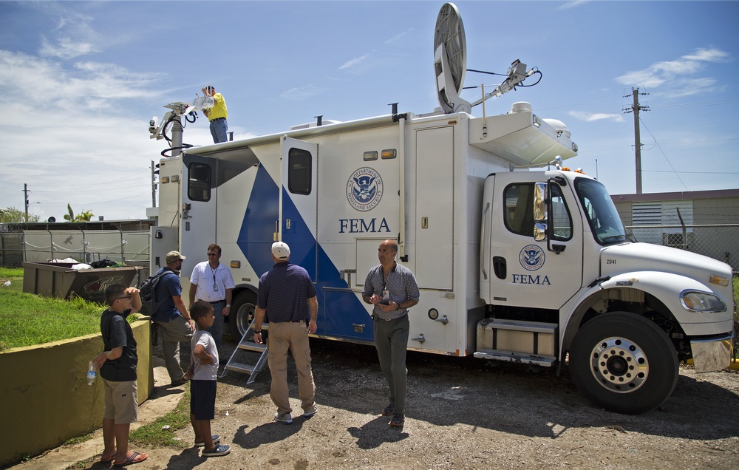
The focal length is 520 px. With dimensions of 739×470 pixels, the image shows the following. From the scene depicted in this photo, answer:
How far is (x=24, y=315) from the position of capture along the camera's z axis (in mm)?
6078

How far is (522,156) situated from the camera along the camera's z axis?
741cm

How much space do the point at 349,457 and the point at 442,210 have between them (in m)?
3.10

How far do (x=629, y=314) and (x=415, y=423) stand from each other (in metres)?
2.48

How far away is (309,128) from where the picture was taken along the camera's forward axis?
296 inches

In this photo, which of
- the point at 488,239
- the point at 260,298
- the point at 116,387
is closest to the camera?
the point at 116,387

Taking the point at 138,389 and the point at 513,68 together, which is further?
the point at 513,68

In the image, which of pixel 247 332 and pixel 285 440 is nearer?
pixel 285 440

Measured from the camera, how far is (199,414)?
434 cm

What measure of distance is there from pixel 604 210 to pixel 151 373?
18.6 feet

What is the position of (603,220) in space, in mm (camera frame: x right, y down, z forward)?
(2752, -170, 6090)

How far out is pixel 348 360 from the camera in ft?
24.8

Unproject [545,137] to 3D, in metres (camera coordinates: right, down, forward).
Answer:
(2.34, -1.29, 6.88)

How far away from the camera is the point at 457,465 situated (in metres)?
4.18

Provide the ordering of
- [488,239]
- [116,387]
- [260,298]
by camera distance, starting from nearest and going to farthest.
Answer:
[116,387] < [260,298] < [488,239]

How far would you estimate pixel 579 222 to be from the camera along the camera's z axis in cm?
588

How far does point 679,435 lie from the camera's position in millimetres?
4746

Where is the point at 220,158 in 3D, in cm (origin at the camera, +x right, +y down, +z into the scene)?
(-247, -127, 860)

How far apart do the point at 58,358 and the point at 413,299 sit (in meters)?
3.18

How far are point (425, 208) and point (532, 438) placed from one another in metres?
2.88

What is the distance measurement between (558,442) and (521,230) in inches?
96.5

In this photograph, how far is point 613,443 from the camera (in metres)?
4.57

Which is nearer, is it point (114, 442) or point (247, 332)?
point (114, 442)
